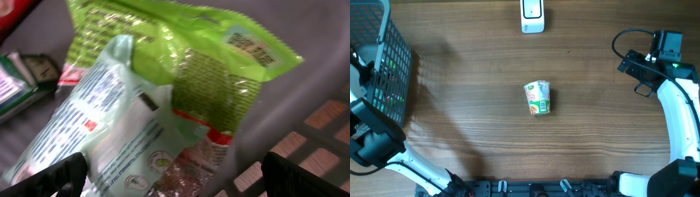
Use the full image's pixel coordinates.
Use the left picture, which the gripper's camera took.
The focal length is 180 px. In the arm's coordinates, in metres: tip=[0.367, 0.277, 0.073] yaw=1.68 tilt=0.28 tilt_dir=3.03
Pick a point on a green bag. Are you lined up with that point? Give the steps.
Green bag: pixel (219, 71)
Spot straight below the gripper: (169, 127)
Error right in the image ≈ 0.026 m
Error up in the image ≈ 0.047 m
Image right, in the arm's axes = (cos(yaw), sin(yaw)) = (cos(1.68), sin(1.68)) = (-0.109, 0.994)
Image up, in the arm's axes = (-sin(yaw), cos(yaw)) = (-0.994, -0.109)
Move = error right × image right + error up × image up = 0.026 × (-0.109, 0.994) + 0.047 × (-0.994, -0.109) = (-0.050, 0.021) m
Target = tip + move = (0.367, 0.277) + (-0.050, 0.021) = (0.317, 0.298) m
Length of the move = √((-0.050)² + 0.021²) = 0.054 m
Lined up (within 0.02 m)? 0.054 ≥ 0.02, so no
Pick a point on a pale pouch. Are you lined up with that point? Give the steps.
Pale pouch: pixel (109, 131)
Spot straight below the gripper: (169, 127)
Error right in the image ≈ -0.032 m
Error up in the image ≈ 0.017 m (measured in the arm's xy plane; from this camera angle, the point appears below the landing spot)
Image right, in the arm's axes = (cos(yaw), sin(yaw)) = (cos(1.68), sin(1.68)) = (-0.109, 0.994)
Image up, in the arm's axes = (-sin(yaw), cos(yaw)) = (-0.994, -0.109)
Move = error right × image right + error up × image up = -0.032 × (-0.109, 0.994) + 0.017 × (-0.994, -0.109) = (-0.013, -0.034) m
Target = tip + move = (0.367, 0.277) + (-0.013, -0.034) = (0.354, 0.243) m
Length of the move = √((-0.013)² + (-0.034)²) = 0.036 m
Lined up (within 0.02 m)? 0.036 ≥ 0.02, so no
